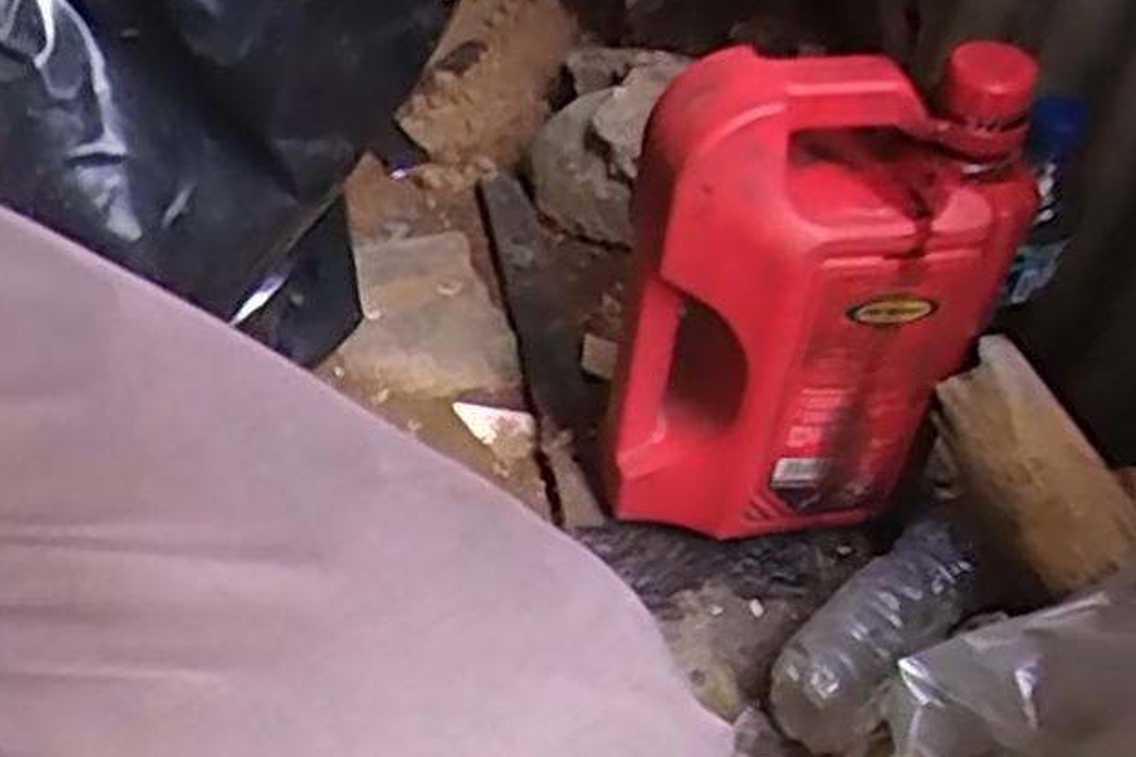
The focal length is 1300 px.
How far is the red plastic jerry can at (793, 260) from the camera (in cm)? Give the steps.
Opposite edges: (743, 44), (743, 538)
Physical size ≈ 27.4 cm
Apparent size = 538 - 44 = 494 px
Distance = focal length × physical size / apparent size = 1300 × 27.4 / 494 = 72.1 cm
